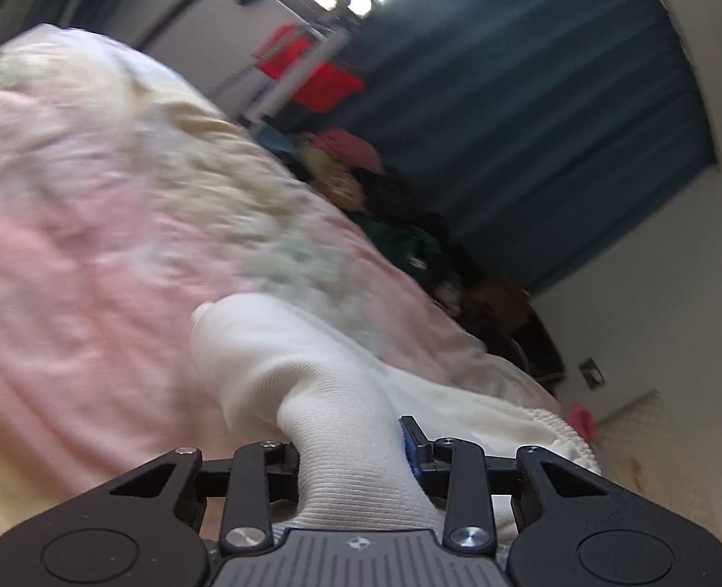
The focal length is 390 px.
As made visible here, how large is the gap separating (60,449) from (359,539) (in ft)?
0.71

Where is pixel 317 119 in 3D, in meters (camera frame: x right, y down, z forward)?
(-0.196, -0.797, 1.613)

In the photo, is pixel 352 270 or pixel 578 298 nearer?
pixel 352 270

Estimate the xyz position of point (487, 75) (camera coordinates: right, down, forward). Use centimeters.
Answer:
(58.7, -104.0, 152.0)

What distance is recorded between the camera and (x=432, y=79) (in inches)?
60.99

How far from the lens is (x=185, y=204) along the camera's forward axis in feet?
1.42

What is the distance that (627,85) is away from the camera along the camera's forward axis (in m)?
1.43

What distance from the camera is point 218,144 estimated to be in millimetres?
554

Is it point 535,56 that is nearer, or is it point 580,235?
point 535,56

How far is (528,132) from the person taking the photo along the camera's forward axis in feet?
5.42

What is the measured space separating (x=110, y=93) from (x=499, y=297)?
176.9 cm

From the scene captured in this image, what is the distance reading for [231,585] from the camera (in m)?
0.04

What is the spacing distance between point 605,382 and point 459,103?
5.072 feet

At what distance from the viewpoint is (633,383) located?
1.50m

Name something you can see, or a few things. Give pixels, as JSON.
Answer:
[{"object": "cream-white garment", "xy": [305, 381]}]

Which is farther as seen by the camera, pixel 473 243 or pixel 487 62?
pixel 473 243

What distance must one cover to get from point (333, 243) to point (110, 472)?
0.54 meters

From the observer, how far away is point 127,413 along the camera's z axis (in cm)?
21.4
